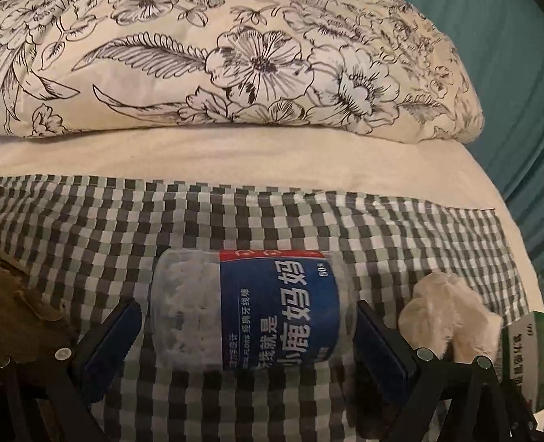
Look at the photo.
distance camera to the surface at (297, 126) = 27.8cm
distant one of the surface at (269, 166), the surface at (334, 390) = The surface at (269, 166)
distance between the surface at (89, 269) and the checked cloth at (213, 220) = 9.7cm
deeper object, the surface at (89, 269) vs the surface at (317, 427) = The surface at (89, 269)
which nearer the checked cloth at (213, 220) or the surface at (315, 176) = The checked cloth at (213, 220)
